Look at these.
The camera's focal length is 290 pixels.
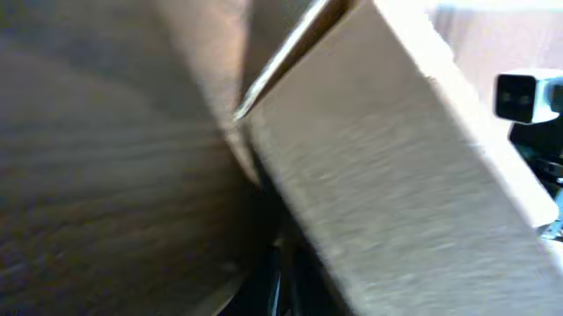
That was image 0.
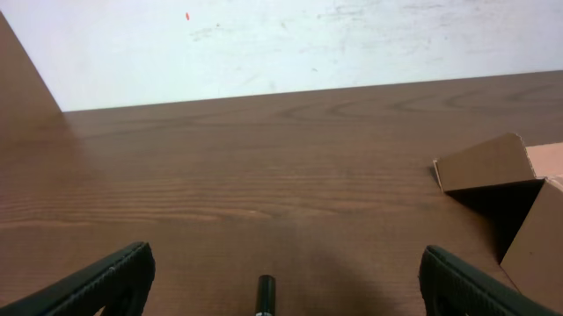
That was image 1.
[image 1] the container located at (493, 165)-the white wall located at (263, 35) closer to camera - the container
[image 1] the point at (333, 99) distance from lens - 552 millimeters
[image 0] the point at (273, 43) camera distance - 77 millimeters
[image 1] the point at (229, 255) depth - 287 millimeters
